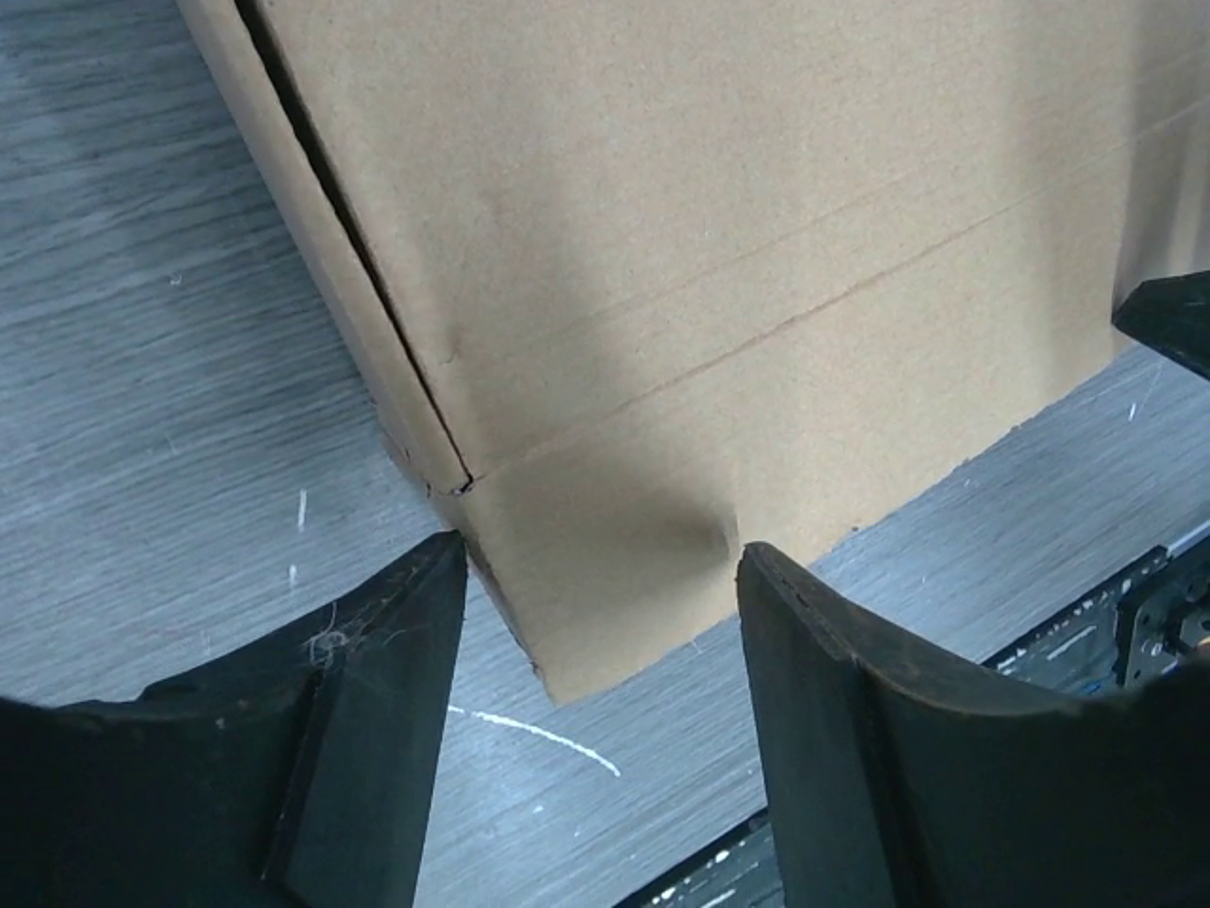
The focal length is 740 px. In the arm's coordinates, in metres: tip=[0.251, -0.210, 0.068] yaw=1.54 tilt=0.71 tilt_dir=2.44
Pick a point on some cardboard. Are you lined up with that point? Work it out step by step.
Cardboard: pixel (687, 279)
Spot straight below the gripper: (594, 542)
Gap right in the image ≈ 0.013 m
Gap up in the image ≈ 0.052 m
Image right, in the arm's axes = (cos(yaw), sin(yaw)) = (cos(1.54), sin(1.54)) = (0.031, 1.000)
Image up, in the arm's axes = (-sin(yaw), cos(yaw)) = (-1.000, 0.031)
Move = gap right × image right + gap up × image up = 0.013 × (0.031, 1.000) + 0.052 × (-1.000, 0.031) = (-0.052, 0.015) m
New position = tip + move = (0.251, -0.210) + (-0.052, 0.015) = (0.199, -0.195) m
Distance to move = √((-0.052)² + 0.015²) = 0.054 m
Lined up (within 0.02 m)? 0.054 ≥ 0.02, so no
